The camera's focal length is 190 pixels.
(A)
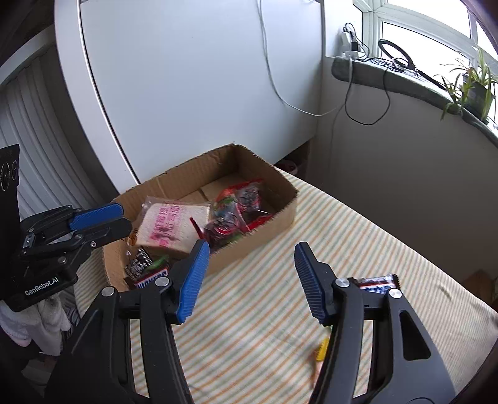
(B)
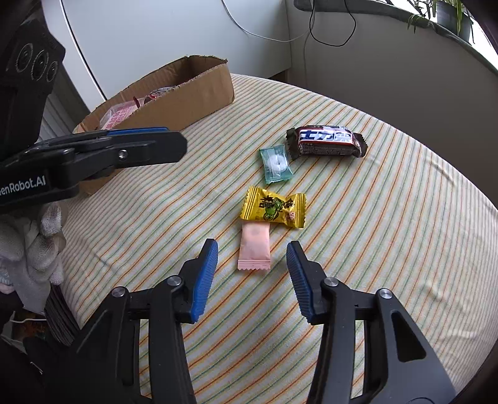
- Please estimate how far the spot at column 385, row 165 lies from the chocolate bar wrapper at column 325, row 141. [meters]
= 0.068
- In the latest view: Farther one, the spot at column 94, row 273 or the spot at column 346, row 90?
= spot at column 346, row 90
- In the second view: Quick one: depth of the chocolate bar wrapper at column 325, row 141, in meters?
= 0.156
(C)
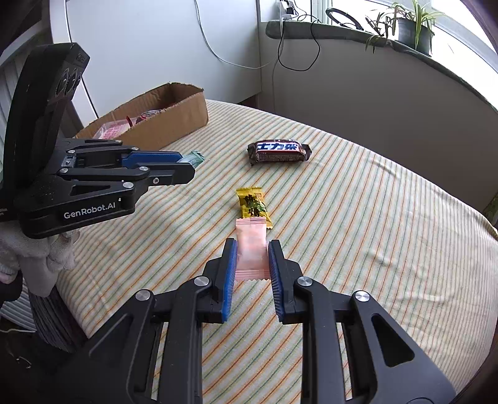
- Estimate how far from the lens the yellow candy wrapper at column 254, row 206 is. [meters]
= 0.185
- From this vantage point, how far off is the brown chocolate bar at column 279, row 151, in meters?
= 0.221
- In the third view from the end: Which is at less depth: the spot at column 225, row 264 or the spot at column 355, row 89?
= spot at column 225, row 264
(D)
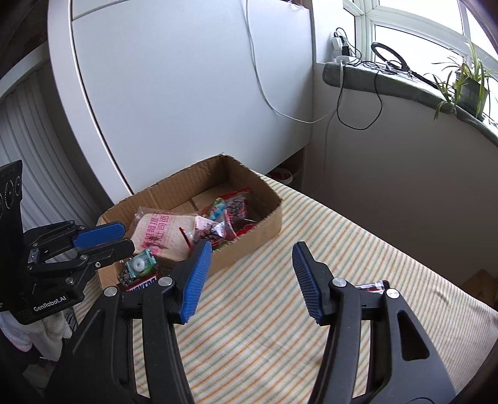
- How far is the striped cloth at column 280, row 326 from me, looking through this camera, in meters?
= 0.179
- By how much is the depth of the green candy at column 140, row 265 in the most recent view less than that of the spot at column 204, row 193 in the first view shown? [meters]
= 0.118
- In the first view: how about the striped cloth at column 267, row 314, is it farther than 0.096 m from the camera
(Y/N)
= Y
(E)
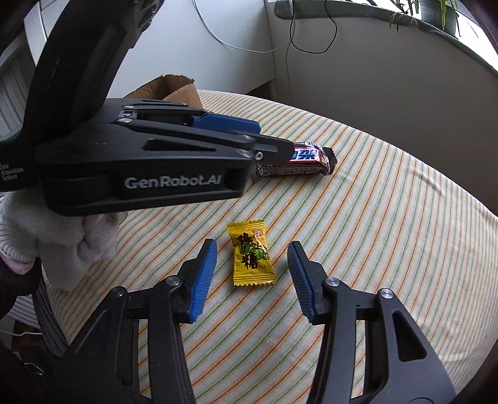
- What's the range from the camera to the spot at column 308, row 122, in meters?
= 0.213
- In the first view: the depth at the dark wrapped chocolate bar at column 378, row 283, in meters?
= 0.176
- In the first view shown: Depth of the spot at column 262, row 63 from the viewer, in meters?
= 0.349
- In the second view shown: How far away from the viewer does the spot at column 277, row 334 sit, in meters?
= 0.097
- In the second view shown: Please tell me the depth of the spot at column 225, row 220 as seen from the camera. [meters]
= 0.151
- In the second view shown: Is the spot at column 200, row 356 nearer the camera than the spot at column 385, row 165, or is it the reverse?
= spot at column 200, row 356
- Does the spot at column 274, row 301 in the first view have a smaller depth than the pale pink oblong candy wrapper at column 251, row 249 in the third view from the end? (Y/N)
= N
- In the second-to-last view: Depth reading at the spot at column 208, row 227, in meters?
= 0.227
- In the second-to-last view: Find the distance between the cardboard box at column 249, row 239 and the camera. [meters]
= 0.221
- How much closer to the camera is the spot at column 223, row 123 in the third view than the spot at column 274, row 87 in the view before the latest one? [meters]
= 0.128
